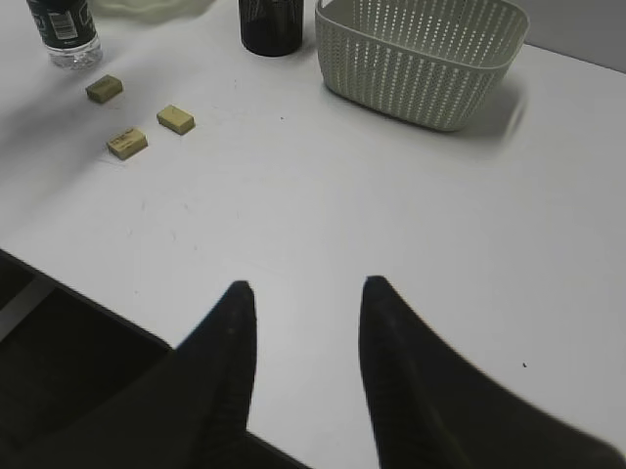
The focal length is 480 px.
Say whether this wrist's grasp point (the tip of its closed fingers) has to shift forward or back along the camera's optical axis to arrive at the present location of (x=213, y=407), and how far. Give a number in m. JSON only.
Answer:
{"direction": "back", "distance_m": 0.049}

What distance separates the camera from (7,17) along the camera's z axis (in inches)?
24.10

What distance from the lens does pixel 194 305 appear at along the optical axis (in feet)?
1.21

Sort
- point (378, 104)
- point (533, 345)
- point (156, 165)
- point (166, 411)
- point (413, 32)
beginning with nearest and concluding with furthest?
point (166, 411) → point (533, 345) → point (156, 165) → point (378, 104) → point (413, 32)

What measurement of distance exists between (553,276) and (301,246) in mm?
208

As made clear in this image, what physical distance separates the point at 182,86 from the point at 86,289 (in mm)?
263

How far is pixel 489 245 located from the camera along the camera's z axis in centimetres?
41.2

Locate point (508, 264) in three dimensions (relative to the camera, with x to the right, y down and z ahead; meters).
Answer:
(0.161, 0.040, 0.401)

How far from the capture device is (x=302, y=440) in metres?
0.31

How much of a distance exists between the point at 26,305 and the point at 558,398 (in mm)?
1148

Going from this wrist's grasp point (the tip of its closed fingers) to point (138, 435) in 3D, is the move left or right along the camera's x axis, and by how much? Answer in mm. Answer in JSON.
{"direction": "left", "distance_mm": 21}

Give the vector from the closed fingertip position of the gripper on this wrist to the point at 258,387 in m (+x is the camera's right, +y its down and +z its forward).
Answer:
(-0.037, 0.092, 0.209)

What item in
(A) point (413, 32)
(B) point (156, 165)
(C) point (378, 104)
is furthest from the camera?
(A) point (413, 32)

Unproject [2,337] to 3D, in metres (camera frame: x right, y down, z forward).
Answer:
(-0.691, 0.268, 1.070)

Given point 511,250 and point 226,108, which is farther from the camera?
point 226,108

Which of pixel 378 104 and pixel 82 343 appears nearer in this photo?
pixel 378 104

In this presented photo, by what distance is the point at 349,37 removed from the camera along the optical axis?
468mm

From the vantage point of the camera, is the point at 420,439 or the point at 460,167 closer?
the point at 420,439

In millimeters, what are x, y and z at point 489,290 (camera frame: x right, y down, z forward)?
(139, 59, 384)

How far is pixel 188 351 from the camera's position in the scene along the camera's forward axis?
85 millimetres

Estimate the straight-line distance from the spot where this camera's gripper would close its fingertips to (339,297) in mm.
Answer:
258

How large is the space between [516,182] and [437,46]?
216 millimetres

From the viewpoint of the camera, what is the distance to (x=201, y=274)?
15.17 inches

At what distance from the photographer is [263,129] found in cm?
49.8

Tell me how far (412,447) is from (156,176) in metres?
0.42

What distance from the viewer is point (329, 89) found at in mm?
546

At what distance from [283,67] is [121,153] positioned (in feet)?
0.71
